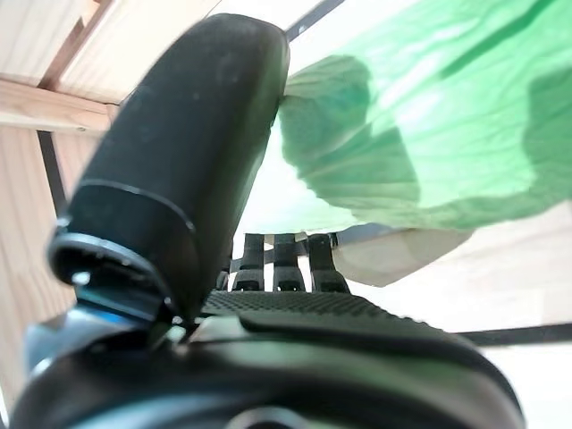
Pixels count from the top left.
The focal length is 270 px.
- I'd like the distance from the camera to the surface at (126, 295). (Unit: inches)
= 2.0
